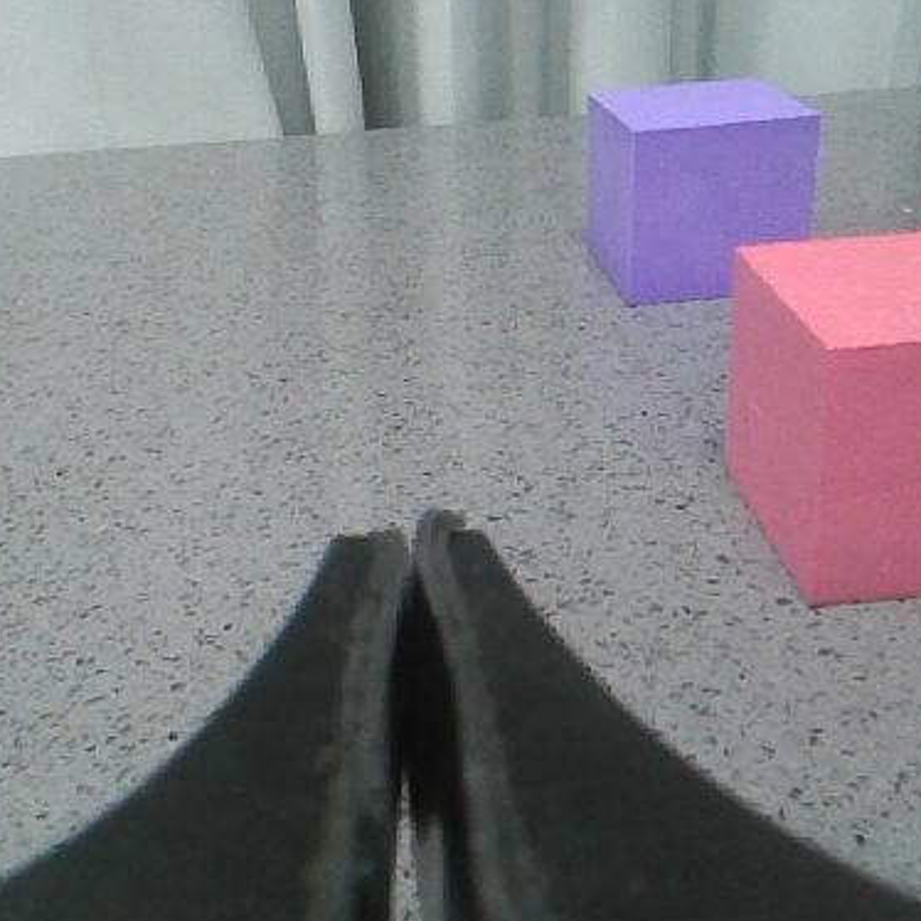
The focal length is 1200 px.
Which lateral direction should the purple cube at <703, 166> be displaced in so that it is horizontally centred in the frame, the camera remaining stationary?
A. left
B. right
A
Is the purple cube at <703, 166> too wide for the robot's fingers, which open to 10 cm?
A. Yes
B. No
B
